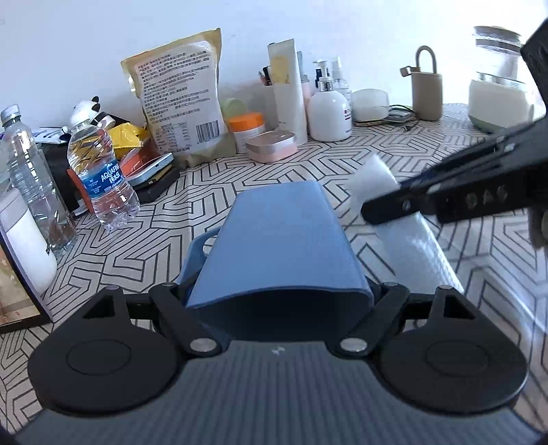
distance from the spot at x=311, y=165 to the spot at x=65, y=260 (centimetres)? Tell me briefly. Estimated: 36.1 centimetres.
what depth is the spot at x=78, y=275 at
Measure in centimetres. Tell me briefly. 21.8 centimetres or so.
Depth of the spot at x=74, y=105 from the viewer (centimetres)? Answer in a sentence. Its depth is about 37.1 centimetres.
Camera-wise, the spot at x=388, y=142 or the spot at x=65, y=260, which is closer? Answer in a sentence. That's the spot at x=65, y=260.
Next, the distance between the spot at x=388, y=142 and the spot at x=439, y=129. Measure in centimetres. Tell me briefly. Just about 13.9 centimetres.
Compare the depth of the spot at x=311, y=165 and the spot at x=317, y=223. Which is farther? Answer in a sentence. The spot at x=311, y=165, it's more distant.
